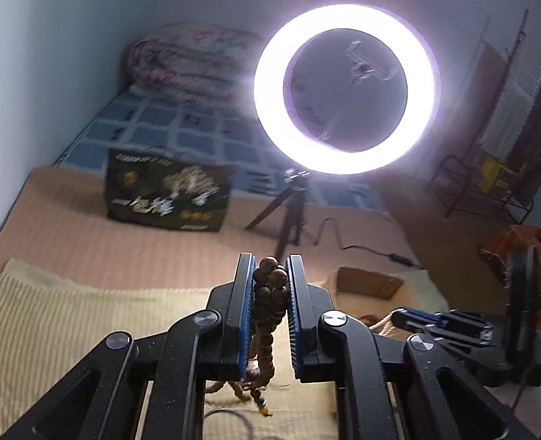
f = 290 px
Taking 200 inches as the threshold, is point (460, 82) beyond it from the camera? No
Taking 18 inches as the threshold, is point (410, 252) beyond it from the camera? Yes
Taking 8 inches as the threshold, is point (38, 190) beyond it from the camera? Yes
